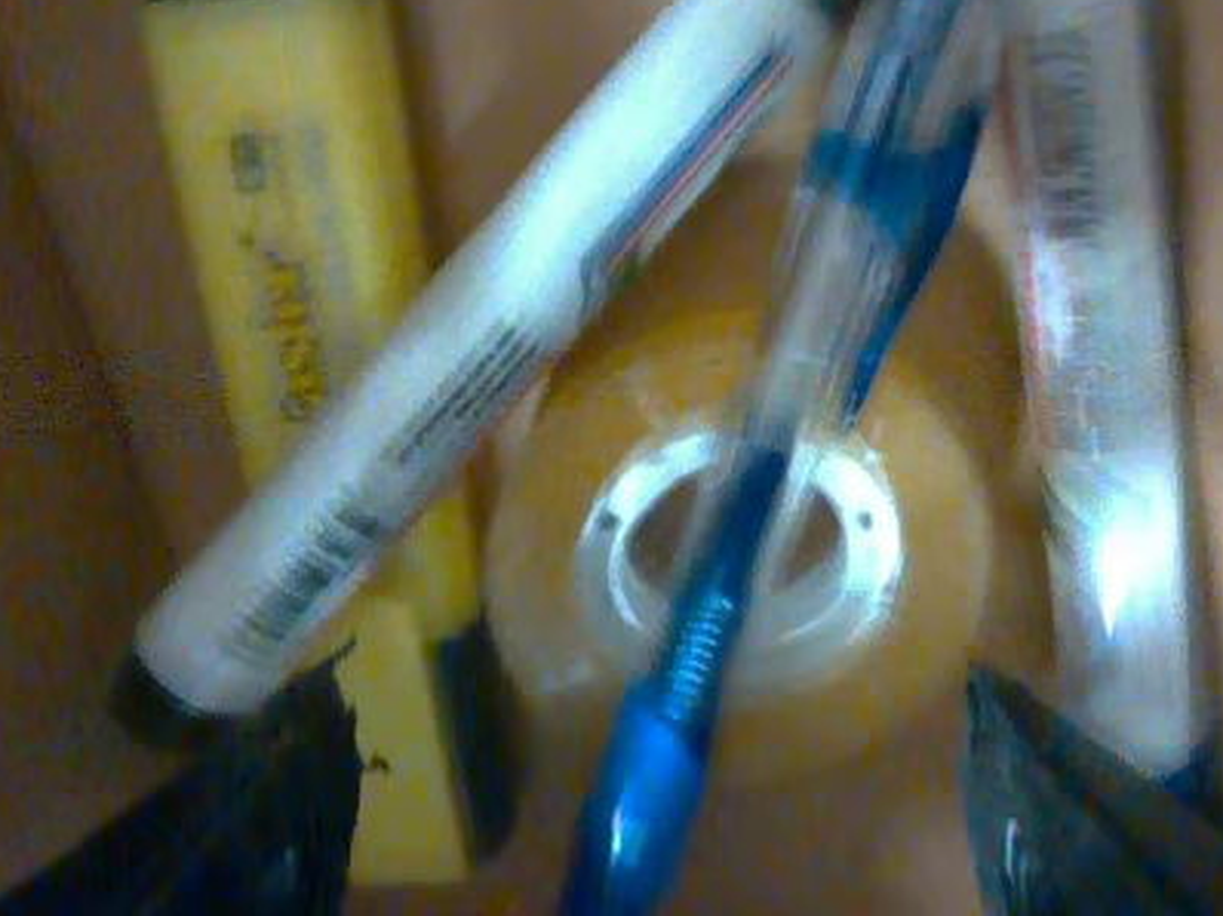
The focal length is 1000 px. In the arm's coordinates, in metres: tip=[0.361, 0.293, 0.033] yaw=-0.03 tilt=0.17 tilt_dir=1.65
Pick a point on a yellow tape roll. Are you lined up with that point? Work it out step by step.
Yellow tape roll: at (868, 610)
Spot straight below the gripper: (664, 658)
Gap right in the picture ≈ 0.023 m
Gap up in the picture ≈ 0.002 m
Picture right, in the arm's axes = (cos(yaw), sin(yaw)) = (cos(-0.03), sin(-0.03)) = (1.000, -0.030)
Picture up, in the arm's axes = (-sin(yaw), cos(yaw)) = (0.030, 1.000)
Move = gap right × picture right + gap up × picture up = 0.023 × (1.000, -0.030) + 0.002 × (0.030, 1.000) = (0.023, 0.001) m
Goal = tip + move = (0.361, 0.293) + (0.023, 0.001) = (0.384, 0.294) m
Distance to move = √(0.023² + 0.001²) = 0.023 m
Lined up (within 0.02 m)? 0.023 ≥ 0.02, so no
